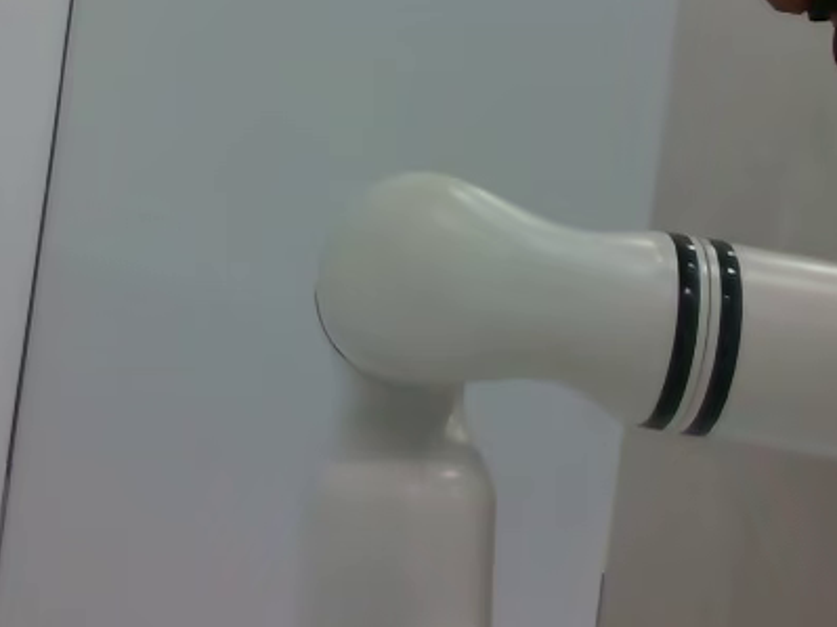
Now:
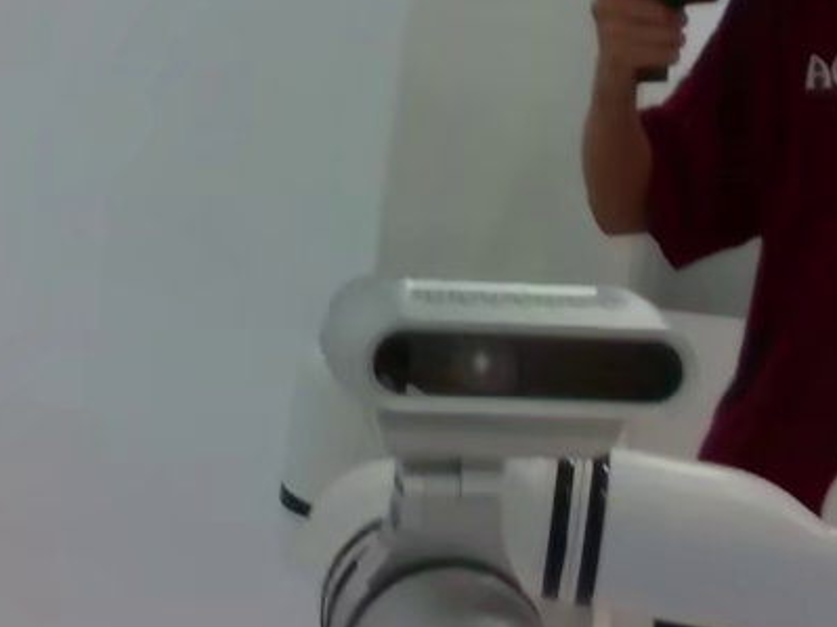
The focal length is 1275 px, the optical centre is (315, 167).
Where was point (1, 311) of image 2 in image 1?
[281, 230]
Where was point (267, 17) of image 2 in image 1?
out of view
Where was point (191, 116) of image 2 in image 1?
[466, 42]
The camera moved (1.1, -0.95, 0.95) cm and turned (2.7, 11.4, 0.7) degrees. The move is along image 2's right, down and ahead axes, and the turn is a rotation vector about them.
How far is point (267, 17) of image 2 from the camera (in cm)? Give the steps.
Match in image 1: out of view, so can't triangulate
Depth ≈ 83.3 cm
